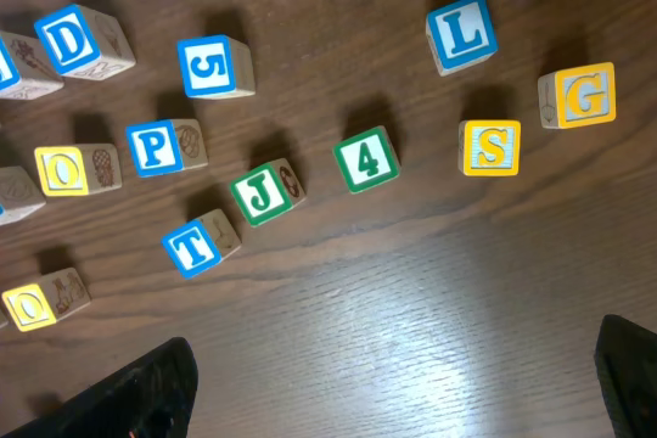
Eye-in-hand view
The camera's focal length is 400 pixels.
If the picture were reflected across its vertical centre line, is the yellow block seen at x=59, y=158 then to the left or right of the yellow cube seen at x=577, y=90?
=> Right.
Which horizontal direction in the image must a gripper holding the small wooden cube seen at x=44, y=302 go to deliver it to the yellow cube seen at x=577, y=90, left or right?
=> Right.
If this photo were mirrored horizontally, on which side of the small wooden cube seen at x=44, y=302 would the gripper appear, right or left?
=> Left.
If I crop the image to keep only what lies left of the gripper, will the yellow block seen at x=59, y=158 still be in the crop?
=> Yes.
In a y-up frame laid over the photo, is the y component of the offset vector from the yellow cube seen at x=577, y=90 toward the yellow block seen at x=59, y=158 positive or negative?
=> Negative.
